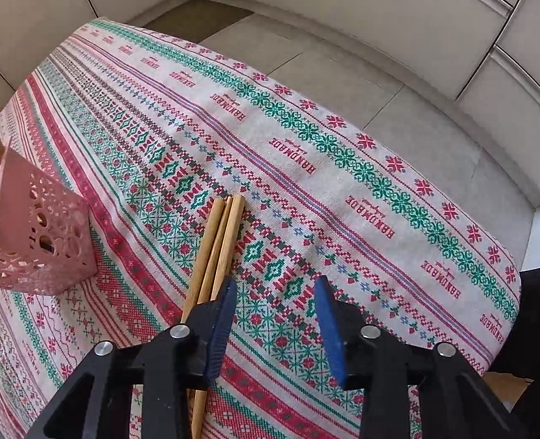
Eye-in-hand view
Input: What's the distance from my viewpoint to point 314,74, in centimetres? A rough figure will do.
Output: It's roughly 62 centimetres from the lens.
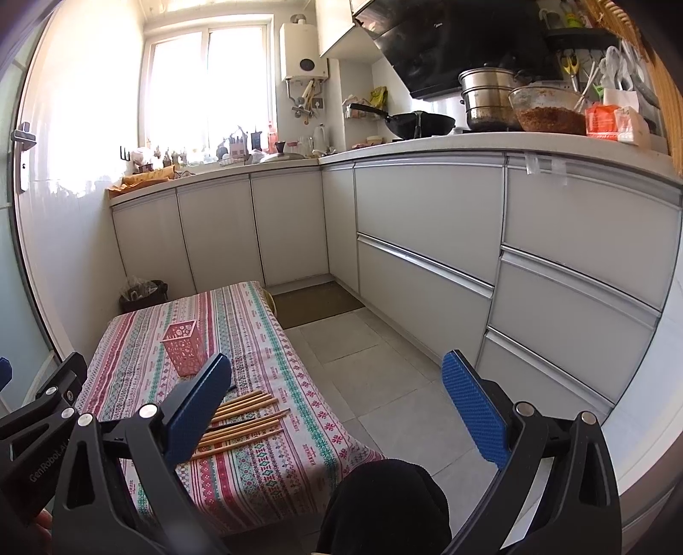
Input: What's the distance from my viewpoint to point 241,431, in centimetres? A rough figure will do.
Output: It's roughly 36 centimetres from the lens.
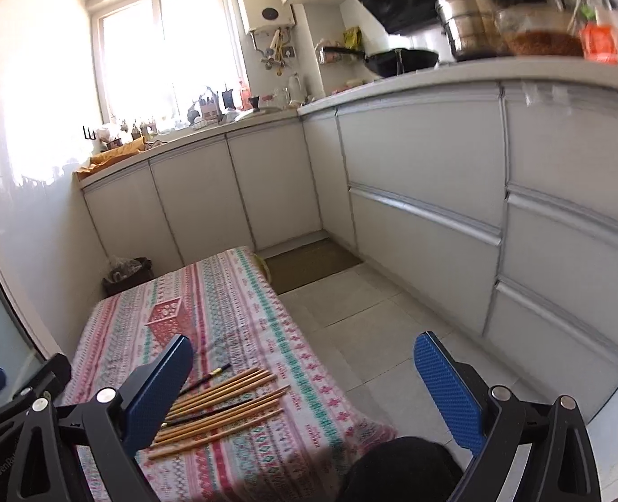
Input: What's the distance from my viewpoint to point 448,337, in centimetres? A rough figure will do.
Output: It's roughly 79 centimetres from the lens.
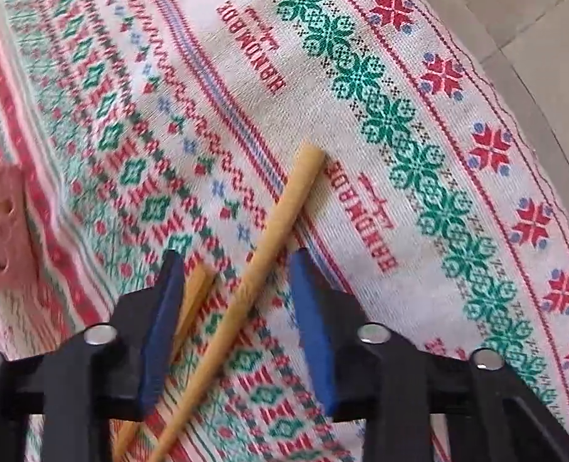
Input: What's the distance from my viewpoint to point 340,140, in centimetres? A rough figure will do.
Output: It's roughly 13 centimetres from the lens.
